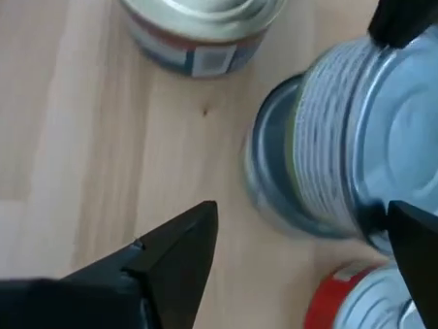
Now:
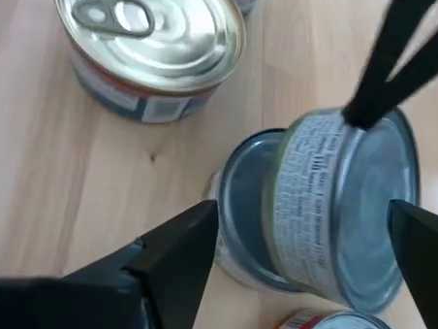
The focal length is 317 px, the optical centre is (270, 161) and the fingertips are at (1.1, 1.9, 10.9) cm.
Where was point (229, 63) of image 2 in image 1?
[274, 5]
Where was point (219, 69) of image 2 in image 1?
[265, 13]
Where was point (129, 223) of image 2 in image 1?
[185, 185]
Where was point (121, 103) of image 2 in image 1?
[171, 58]
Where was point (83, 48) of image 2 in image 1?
[132, 5]
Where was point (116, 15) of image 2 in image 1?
out of view
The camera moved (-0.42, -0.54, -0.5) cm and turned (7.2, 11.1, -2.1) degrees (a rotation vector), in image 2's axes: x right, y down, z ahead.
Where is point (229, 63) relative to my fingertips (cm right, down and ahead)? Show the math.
Same point in image 1: (274, 5)
Lens distortion: small, but the shift is too small to rely on once the turn is undone
Depth ≈ 16.0 cm
Right of the camera = (x - centre x) × depth / focal length = (229 - 270) × 16.0 / 317 = -2.1 cm
Down from the camera = (y - centre y) × depth / focal length = (63 - 161) × 16.0 / 317 = -4.9 cm
From the fingertips = (right, down, depth) - fingertips = (-2.1, -4.9, 16.0) - (1.1, 1.9, 10.9) = (-3.2, -6.8, 5.1) cm
Between the fingers? no
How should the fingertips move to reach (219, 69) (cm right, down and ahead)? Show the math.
Same point in image 1: (265, 13)
Lens distortion: small, but the shift is too small to rely on once the turn is undone
Depth ≈ 15.7 cm
Right of the camera = (x - centre x) × depth / focal length = (219 - 270) × 15.7 / 317 = -2.5 cm
Down from the camera = (y - centre y) × depth / focal length = (69 - 161) × 15.7 / 317 = -4.6 cm
From the fingertips = (right, down, depth) - fingertips = (-2.5, -4.6, 15.7) - (1.1, 1.9, 10.9) = (-3.6, -6.5, 4.8) cm
Between the fingers? no
